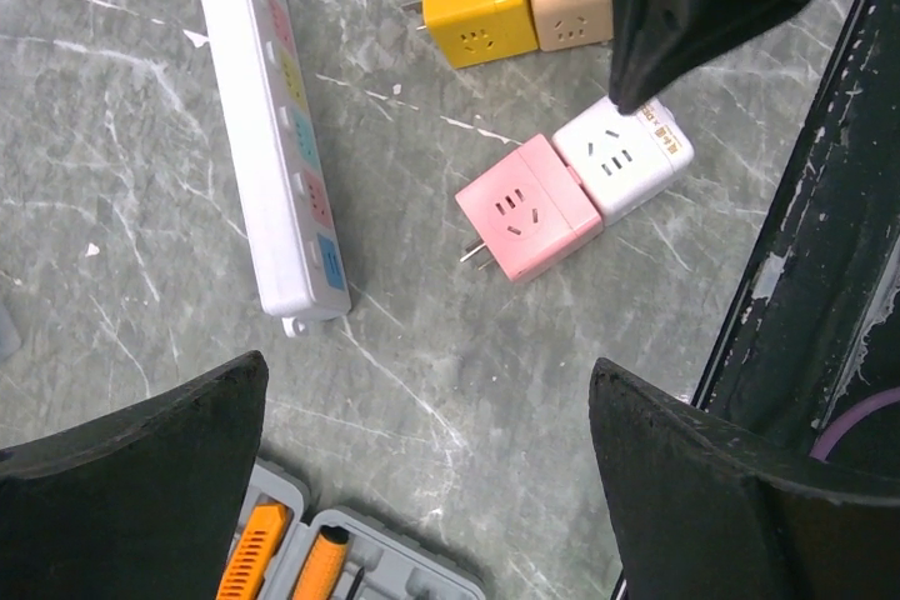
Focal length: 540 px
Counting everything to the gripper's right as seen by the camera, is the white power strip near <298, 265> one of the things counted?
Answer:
no
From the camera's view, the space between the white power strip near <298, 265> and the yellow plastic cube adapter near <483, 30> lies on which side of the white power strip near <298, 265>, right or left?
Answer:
right
